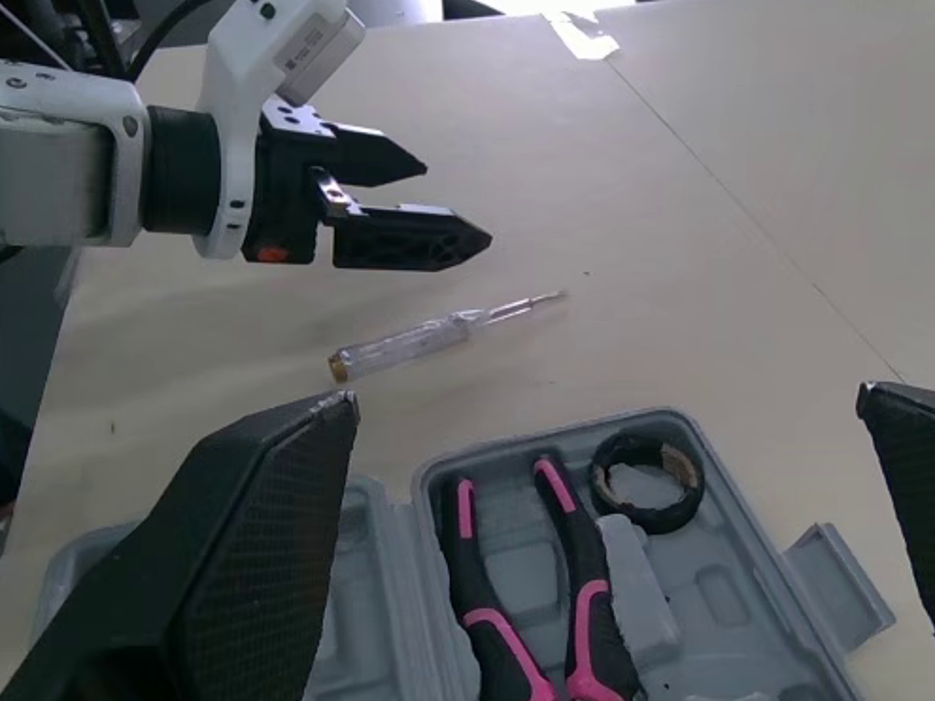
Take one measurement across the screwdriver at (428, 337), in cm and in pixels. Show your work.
Actual size ≈ 12.9 cm
Edges: (330, 370), (563, 292)
Apparent size = √((563 − 330)² + (370 − 292)²) = 246 px
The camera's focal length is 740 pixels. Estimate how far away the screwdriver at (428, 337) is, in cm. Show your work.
Depth = focal length × actual size / apparent size = 740 × 12.9 / 246 = 38.8 cm
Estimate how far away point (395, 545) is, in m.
0.263
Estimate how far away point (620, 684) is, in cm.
22.7
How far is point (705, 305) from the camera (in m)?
0.396
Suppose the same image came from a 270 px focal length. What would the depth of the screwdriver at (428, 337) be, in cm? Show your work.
Depth = focal length × actual size / apparent size = 270 × 12.9 / 246 = 14.2 cm
